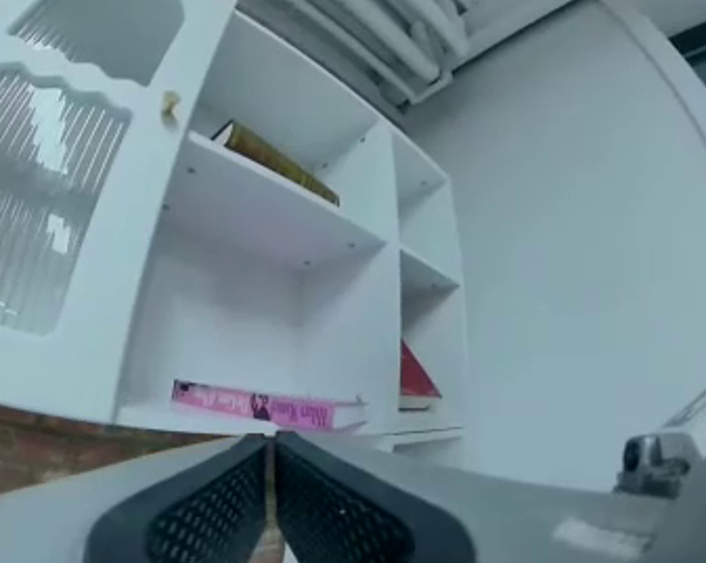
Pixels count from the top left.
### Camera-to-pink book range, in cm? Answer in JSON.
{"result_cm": 34.6}

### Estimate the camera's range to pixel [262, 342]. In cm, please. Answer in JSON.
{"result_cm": 60.9}

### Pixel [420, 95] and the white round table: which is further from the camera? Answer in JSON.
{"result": null}

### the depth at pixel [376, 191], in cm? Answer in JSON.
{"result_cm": 65.4}

